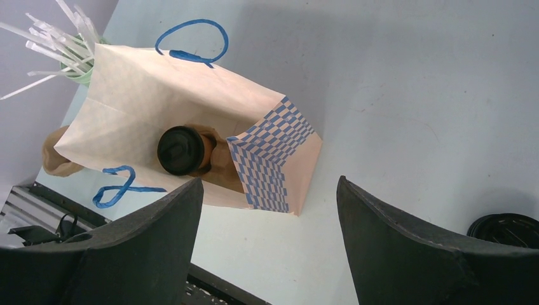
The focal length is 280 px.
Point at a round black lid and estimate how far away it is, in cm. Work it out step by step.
Location: (180, 146)
Edges: (181, 126), (181, 175)
Size in the image = 175 - 126 = 49 px
Real size ≈ 8.5 cm
Distance = focal length × real size / size in the image = 280 × 8.5 / 49 = 48.6 cm
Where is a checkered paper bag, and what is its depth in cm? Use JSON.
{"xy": [156, 92], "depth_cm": 46.2}
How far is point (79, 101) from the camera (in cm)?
72.9
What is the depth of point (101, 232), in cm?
7.9
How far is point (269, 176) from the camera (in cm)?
34.0
